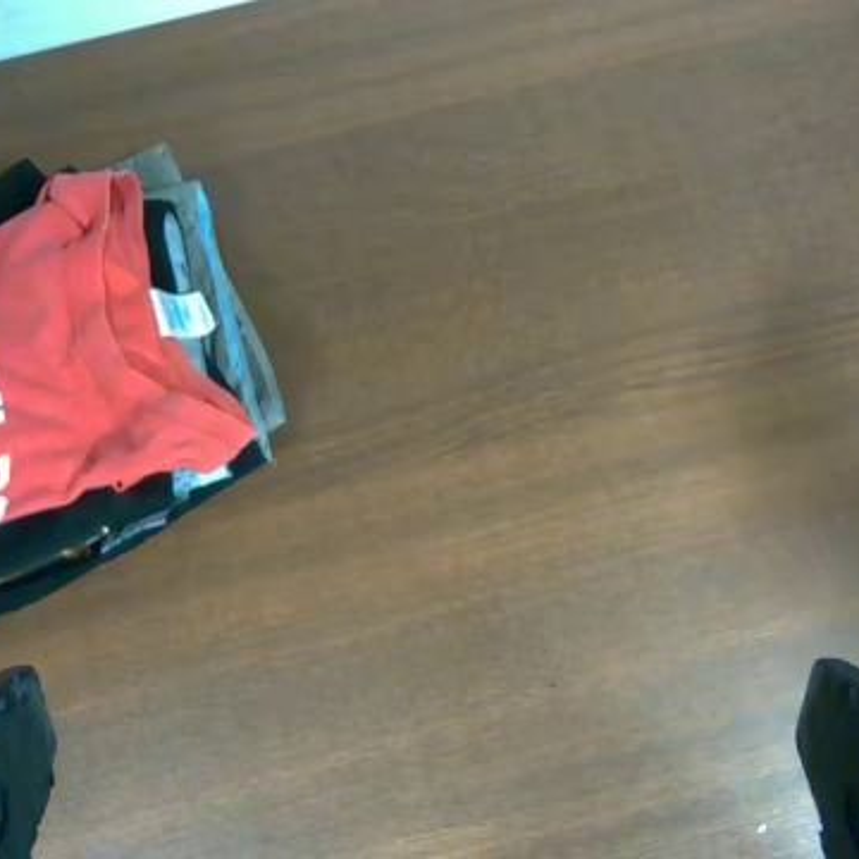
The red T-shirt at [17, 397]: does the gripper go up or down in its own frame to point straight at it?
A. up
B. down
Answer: B
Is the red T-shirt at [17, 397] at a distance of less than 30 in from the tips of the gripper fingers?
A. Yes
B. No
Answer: A
